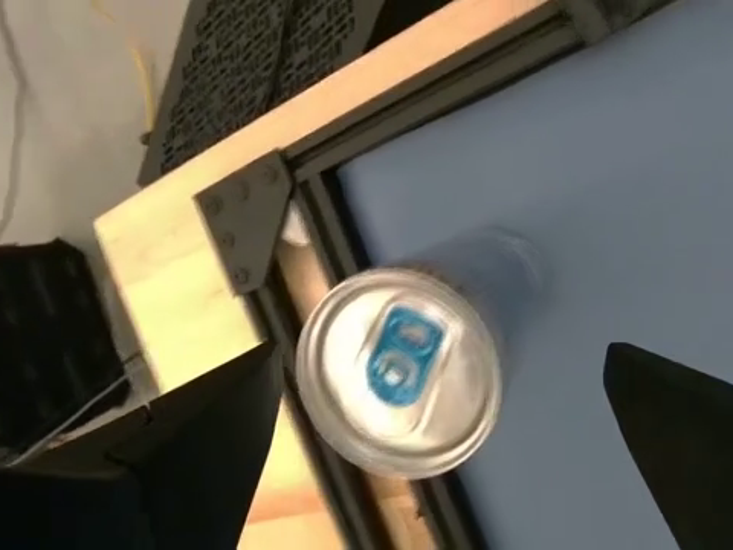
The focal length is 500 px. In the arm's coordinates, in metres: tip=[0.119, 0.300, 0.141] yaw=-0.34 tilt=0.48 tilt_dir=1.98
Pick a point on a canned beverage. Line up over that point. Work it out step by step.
Canned beverage: at (410, 329)
Spot straight below the gripper: (459, 356)
Offset right in the image ≈ -0.013 m
Offset up in the image ≈ 0.006 m
Image right, in the arm's axes = (cos(yaw), sin(yaw)) = (cos(-0.34), sin(-0.34)) = (0.943, -0.333)
Image up, in the arm's axes = (-sin(yaw), cos(yaw)) = (0.333, 0.943)
Move = offset right × image right + offset up × image up = -0.013 × (0.943, -0.333) + 0.006 × (0.333, 0.943) = (-0.010, 0.010) m
Target = tip + move = (0.119, 0.300) + (-0.010, 0.010) = (0.109, 0.310) m
Distance to move = √((-0.010)² + 0.010²) = 0.014 m
Lined up to begin with (within 0.02 m)? 0.014 < 0.02, so yes
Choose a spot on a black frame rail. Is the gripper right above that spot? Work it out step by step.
Black frame rail: at (243, 203)
Spot straight below the gripper: (459, 356)
Offset right in the image ≈ -0.142 m
Offset up in the image ≈ 0.061 m
Image right, in the arm's axes = (cos(yaw), sin(yaw)) = (cos(-0.34), sin(-0.34)) = (0.943, -0.333)
Image up, in the arm's axes = (-sin(yaw), cos(yaw)) = (0.333, 0.943)
Move = offset right × image right + offset up × image up = -0.142 × (0.943, -0.333) + 0.061 × (0.333, 0.943) = (-0.114, 0.105) m
Target = tip + move = (0.119, 0.300) + (-0.114, 0.105) = (0.005, 0.405) m
Distance to move = √((-0.114)² + 0.105²) = 0.155 m
Lined up (within 0.02 m)? 0.155 ≥ 0.02, so no
